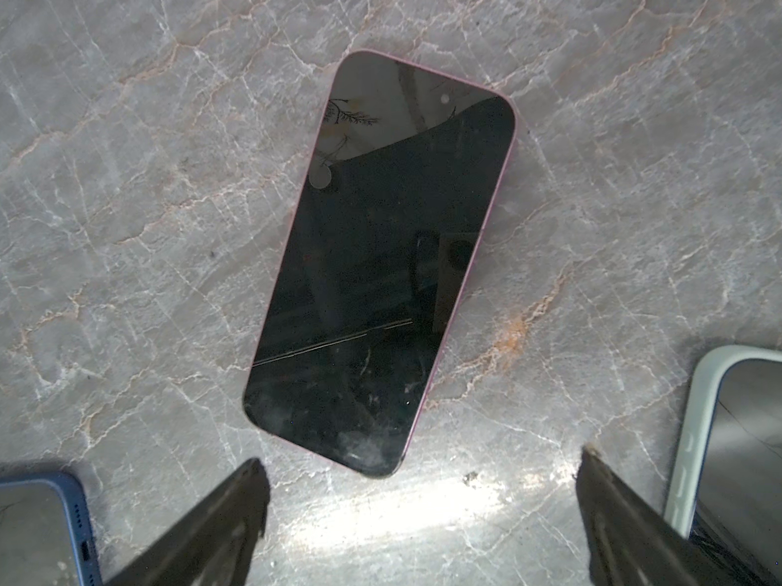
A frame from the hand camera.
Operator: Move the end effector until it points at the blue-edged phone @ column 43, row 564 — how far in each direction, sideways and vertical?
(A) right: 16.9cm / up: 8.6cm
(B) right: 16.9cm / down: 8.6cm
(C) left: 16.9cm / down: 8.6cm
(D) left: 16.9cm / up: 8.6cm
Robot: (C) left: 16.9cm / down: 8.6cm
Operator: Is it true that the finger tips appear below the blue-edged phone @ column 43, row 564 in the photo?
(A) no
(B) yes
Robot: (A) no
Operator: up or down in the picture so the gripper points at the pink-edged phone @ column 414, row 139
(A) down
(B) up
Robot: (B) up
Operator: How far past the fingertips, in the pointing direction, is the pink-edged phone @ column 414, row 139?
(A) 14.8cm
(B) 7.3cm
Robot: (B) 7.3cm
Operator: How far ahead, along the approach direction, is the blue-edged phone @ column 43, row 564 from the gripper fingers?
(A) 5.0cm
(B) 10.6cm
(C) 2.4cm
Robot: (C) 2.4cm
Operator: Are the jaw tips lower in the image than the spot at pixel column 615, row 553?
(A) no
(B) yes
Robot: (A) no
